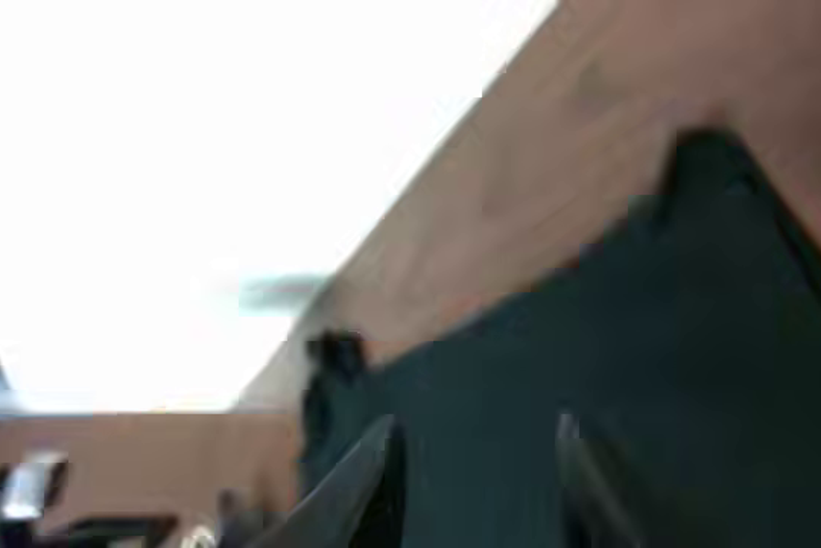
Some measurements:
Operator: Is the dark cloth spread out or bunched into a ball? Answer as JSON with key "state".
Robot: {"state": "spread out"}
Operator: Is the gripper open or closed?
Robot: Open
Operator: Which way should I jog the tool to line it up with the shirt at 681,335, left or right?
Robot: right
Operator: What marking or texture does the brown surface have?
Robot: It has faint, blurry streaks like wood grain.
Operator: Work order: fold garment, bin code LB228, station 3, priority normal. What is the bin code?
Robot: LB228
